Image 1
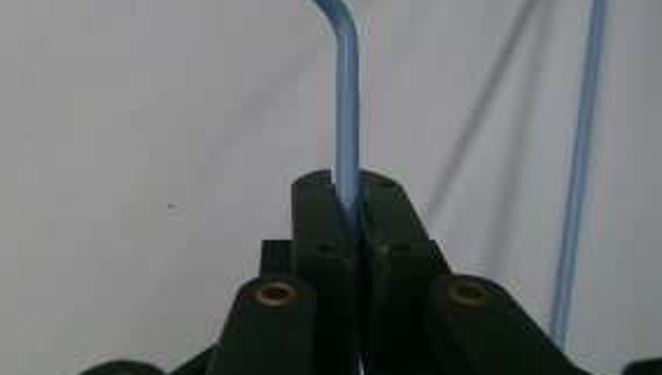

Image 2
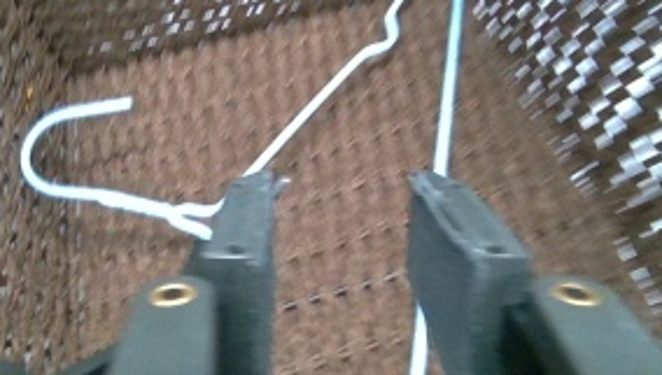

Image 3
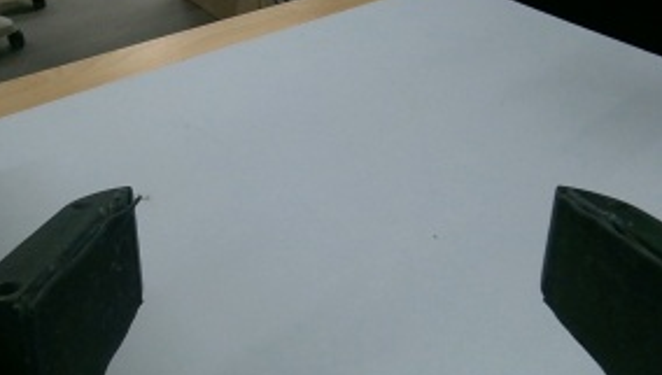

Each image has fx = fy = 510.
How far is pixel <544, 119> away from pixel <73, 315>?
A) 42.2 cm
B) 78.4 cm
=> A) 42.2 cm
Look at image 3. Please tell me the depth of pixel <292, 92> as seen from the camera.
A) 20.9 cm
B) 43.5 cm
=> B) 43.5 cm
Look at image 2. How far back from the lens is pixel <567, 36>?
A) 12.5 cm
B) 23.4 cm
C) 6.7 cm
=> B) 23.4 cm
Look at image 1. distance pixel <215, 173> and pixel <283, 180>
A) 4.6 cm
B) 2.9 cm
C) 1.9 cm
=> B) 2.9 cm
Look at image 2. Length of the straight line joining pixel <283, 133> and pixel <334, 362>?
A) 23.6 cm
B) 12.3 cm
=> B) 12.3 cm
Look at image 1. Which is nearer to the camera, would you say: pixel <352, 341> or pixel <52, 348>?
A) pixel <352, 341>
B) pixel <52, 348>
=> A) pixel <352, 341>
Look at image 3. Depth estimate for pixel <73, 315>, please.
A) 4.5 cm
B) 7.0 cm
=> B) 7.0 cm
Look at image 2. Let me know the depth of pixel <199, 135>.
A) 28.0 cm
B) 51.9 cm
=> A) 28.0 cm
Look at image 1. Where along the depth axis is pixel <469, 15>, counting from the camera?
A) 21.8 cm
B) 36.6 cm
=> A) 21.8 cm
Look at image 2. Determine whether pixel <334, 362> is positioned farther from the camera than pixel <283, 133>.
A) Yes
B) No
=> B) No
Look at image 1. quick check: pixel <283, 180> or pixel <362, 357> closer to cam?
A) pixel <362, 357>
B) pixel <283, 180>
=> A) pixel <362, 357>
